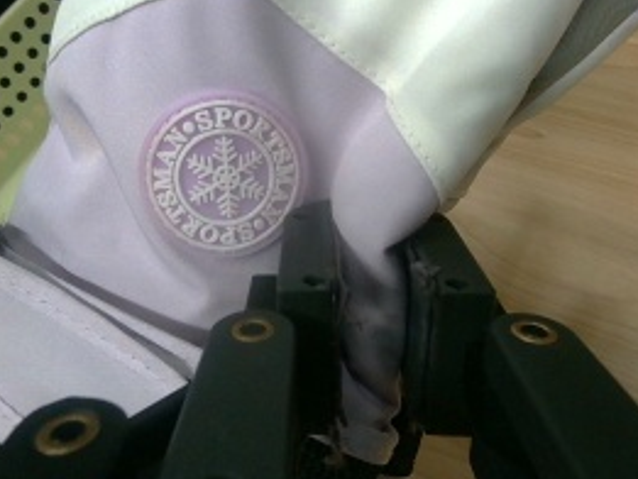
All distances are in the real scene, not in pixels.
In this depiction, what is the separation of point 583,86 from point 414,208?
232mm

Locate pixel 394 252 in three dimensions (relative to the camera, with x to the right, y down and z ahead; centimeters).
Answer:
(1.3, 0.2, 9.4)

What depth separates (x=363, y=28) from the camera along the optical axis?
0.084 m

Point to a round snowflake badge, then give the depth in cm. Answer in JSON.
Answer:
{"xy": [223, 174], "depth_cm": 9.1}

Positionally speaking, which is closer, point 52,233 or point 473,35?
point 473,35

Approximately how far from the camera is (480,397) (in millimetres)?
77

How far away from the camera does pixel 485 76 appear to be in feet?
0.259

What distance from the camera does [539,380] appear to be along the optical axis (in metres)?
0.062

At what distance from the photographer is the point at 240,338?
69 mm

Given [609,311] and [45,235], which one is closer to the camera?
[45,235]

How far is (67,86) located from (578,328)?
0.683 feet

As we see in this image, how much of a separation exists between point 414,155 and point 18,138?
1.339 feet

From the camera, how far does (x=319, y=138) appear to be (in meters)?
0.092

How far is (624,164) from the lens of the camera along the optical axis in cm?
24.6

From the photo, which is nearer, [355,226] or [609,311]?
[355,226]

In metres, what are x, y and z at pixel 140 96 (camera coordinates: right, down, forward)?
(-0.030, -0.024, 0.087)

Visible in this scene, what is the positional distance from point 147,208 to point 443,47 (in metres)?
0.056

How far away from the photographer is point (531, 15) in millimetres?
75
